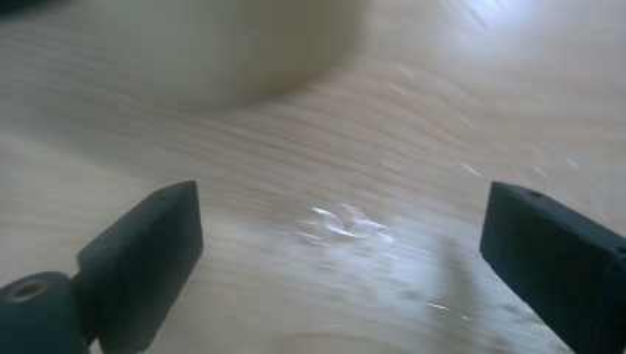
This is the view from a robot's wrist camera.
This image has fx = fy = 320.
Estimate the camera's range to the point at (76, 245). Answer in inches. Around 5.2 inches.
